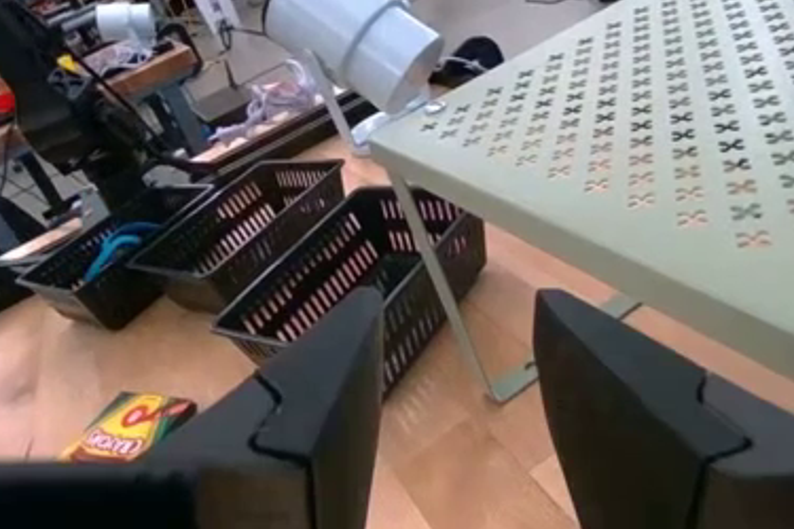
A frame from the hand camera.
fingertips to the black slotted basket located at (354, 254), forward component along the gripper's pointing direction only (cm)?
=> ~34.1 centimeters
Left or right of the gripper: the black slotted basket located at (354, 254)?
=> left
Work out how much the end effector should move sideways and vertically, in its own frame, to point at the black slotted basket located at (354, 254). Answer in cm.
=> 4.4 centimeters left and 14.6 centimeters down
